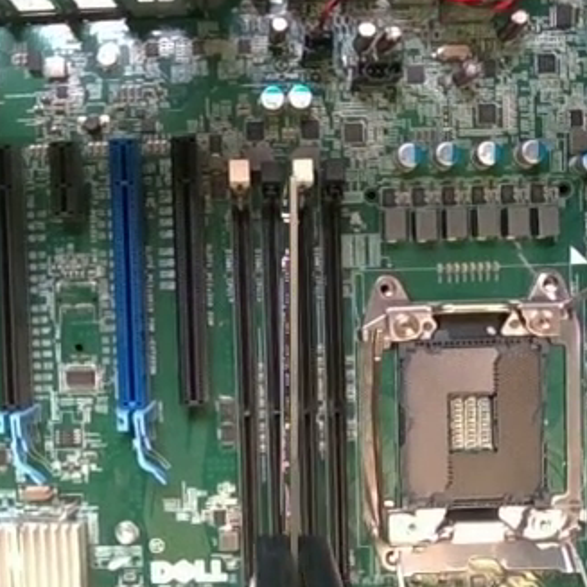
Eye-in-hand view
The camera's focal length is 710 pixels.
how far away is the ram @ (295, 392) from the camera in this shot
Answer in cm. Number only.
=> 24.4
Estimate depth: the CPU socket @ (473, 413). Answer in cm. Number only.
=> 24.5
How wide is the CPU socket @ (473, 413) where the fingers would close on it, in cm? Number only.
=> 7.8
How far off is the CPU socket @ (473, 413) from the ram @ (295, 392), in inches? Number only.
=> 2.5
